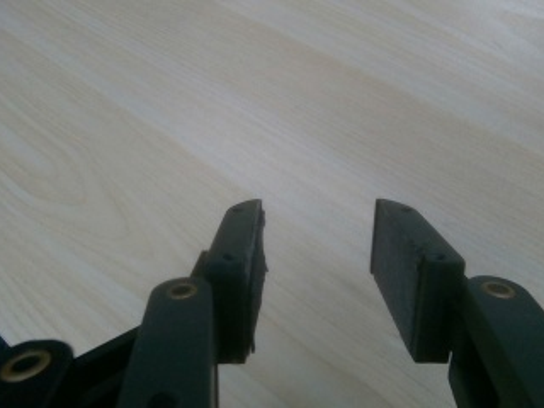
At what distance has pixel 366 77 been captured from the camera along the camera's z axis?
0.173 m

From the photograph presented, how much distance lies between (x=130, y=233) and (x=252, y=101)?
0.278 ft

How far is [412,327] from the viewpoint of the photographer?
0.246 ft

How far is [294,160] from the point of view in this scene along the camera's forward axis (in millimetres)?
164

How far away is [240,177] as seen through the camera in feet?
0.550

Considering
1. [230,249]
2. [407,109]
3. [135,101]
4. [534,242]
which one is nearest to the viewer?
[230,249]

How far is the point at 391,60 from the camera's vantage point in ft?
0.571

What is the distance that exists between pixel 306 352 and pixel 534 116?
5.42 inches

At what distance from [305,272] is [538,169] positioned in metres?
0.104

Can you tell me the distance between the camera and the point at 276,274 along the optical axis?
149 millimetres

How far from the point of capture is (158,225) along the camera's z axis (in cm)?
16.6

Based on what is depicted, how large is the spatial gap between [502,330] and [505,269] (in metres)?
0.092

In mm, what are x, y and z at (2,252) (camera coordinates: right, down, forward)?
(-125, 23, 175)

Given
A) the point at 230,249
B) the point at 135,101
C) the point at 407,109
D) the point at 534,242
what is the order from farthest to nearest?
the point at 135,101, the point at 407,109, the point at 534,242, the point at 230,249

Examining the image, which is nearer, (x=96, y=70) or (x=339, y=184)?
(x=339, y=184)

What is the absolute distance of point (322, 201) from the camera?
15.5 centimetres

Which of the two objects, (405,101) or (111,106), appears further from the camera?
(111,106)

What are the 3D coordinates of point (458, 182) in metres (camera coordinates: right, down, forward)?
(0.077, -0.009, 0.149)

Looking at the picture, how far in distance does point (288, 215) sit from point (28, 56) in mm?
191

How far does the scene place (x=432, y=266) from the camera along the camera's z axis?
0.231 feet

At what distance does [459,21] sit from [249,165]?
0.126 meters

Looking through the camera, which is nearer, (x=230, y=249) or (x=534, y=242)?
(x=230, y=249)

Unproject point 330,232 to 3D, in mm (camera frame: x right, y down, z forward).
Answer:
(24, 11, 150)
